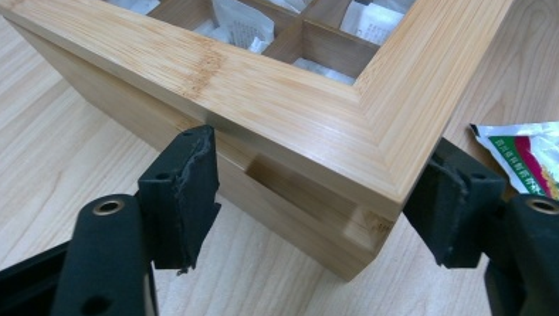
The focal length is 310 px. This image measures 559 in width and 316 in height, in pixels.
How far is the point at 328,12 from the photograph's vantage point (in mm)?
167

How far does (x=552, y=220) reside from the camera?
6.0 cm

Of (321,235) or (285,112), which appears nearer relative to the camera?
(285,112)

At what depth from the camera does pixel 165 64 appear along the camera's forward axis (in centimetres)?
10.2

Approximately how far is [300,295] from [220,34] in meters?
0.156

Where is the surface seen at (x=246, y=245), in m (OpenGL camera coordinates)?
(-0.019, -0.049, -0.174)

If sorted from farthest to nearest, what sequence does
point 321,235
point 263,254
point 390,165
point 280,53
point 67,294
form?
point 263,254 > point 280,53 > point 321,235 > point 390,165 > point 67,294

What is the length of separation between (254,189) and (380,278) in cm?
9.4

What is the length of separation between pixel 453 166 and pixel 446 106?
1.5 centimetres

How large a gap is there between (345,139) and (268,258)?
0.367 feet

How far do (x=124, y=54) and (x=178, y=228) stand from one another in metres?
0.069

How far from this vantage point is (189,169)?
0.079 meters

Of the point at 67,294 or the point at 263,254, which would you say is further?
the point at 263,254

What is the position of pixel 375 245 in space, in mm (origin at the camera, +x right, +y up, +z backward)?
(28, -26, -91)

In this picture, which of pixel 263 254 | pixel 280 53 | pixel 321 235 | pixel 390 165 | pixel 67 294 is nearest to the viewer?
pixel 67 294

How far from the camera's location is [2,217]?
19.5cm

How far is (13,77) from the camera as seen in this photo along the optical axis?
10.06 inches

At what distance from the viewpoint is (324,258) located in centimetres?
14.9

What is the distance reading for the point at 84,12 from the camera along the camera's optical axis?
133 millimetres

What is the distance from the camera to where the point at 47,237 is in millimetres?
186

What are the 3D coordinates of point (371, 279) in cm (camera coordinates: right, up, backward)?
(4.8, -6.4, -16.0)

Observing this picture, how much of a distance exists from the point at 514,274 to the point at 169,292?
156 mm

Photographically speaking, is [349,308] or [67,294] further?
[349,308]
